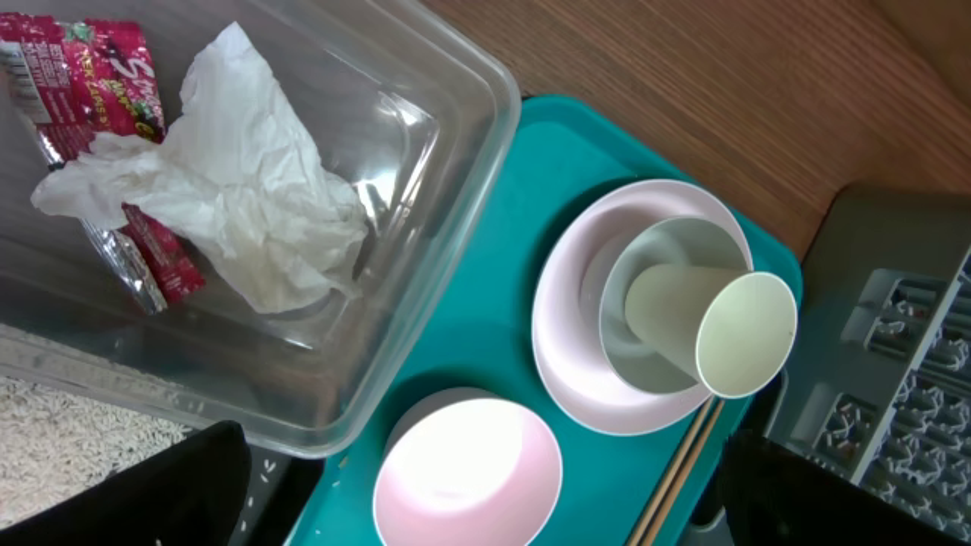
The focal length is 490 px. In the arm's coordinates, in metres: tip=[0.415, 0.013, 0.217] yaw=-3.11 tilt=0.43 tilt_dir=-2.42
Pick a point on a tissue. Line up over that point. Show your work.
Tissue: pixel (231, 182)
Where the gripper would land: (364, 266)
Gap right in the picture ≈ -0.065 m
Gap up in the picture ≈ 0.050 m
Picture right, in the arm's axes = (cos(yaw), sin(yaw)) = (cos(-3.11), sin(-3.11)) = (-1.000, -0.032)
Picture up, in the arm's axes = (-sin(yaw), cos(yaw)) = (0.032, -1.000)
Move = gap right × picture right + gap up × picture up = -0.065 × (-1.000, -0.032) + 0.050 × (0.032, -1.000) = (0.067, -0.048) m
Goal = tip + move = (0.415, 0.013) + (0.067, -0.048) = (0.482, -0.035) m
Length of the move = √(0.067² + (-0.048)²) = 0.082 m
Lined up to begin with (within 0.02 m)? 0.082 ≥ 0.02, so no
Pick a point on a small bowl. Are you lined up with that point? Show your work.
Small bowl: pixel (471, 476)
Where the gripper would land: (364, 266)
Gap right in the picture ≈ 0.064 m
Gap up in the picture ≈ -0.148 m
Picture right, in the arm's axes = (cos(yaw), sin(yaw)) = (cos(-3.11), sin(-3.11)) = (-1.000, -0.032)
Picture up, in the arm's axes = (-sin(yaw), cos(yaw)) = (0.032, -1.000)
Move = gap right × picture right + gap up × picture up = 0.064 × (-1.000, -0.032) + (-0.148) × (0.032, -1.000) = (-0.069, 0.146) m
Goal = tip + move = (0.415, 0.013) + (-0.069, 0.146) = (0.346, 0.159) m
Length of the move = √((-0.069)² + 0.146²) = 0.161 m
Lined up (within 0.02 m)? 0.161 ≥ 0.02, so no
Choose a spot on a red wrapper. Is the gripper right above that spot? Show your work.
Red wrapper: pixel (79, 67)
Where the gripper would land: (364, 266)
Gap right in the picture ≈ -0.123 m
Gap up in the picture ≈ 0.100 m
Picture right, in the arm's axes = (cos(yaw), sin(yaw)) = (cos(-3.11), sin(-3.11)) = (-1.000, -0.032)
Picture up, in the arm's axes = (-sin(yaw), cos(yaw)) = (0.032, -1.000)
Move = gap right × picture right + gap up × picture up = -0.123 × (-1.000, -0.032) + 0.100 × (0.032, -1.000) = (0.126, -0.096) m
Goal = tip + move = (0.415, 0.013) + (0.126, -0.096) = (0.541, -0.083) m
Length of the move = √(0.126² + (-0.096)²) = 0.158 m
Lined up (within 0.02 m)? 0.158 ≥ 0.02, so no
